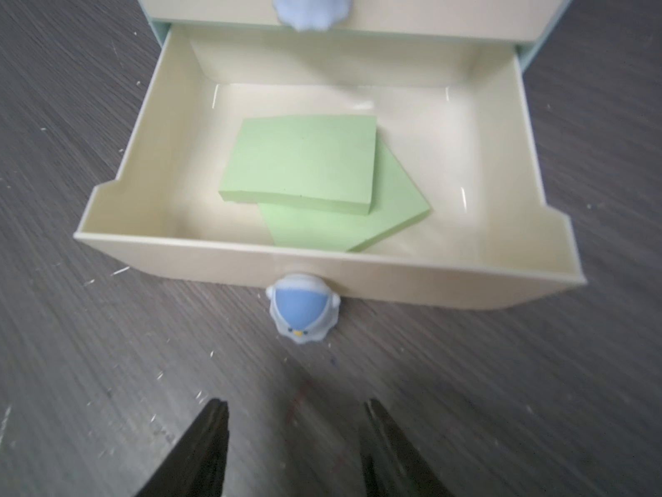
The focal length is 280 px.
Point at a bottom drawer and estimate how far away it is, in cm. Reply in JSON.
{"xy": [350, 71], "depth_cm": 16.6}
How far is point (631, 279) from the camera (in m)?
0.127
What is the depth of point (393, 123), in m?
0.164
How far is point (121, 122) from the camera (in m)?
0.194
